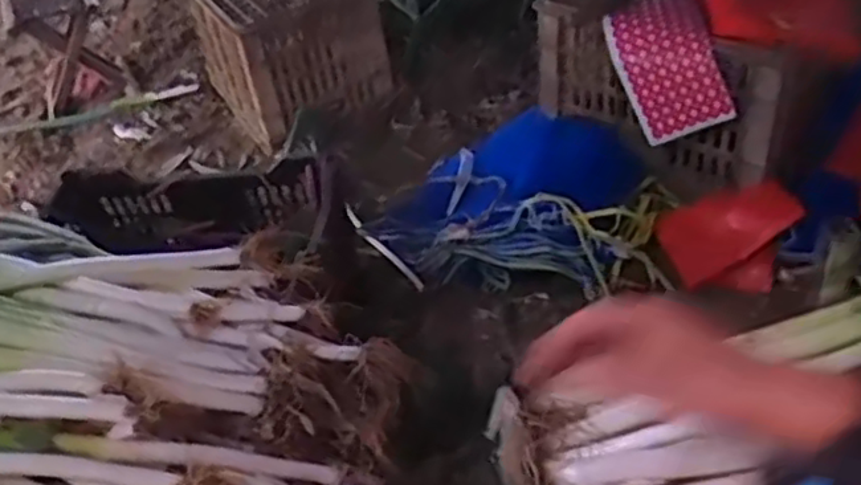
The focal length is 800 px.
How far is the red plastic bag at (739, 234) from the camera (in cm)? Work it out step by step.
Edges: (670, 261), (793, 194)
Real size ≈ 23.1 cm
Size in the image = √((793 − 670)² + (261 − 194)²) = 140 px
Depth = focal length × real size / size in the image = 800 × 23.1 / 140 = 132.0 cm
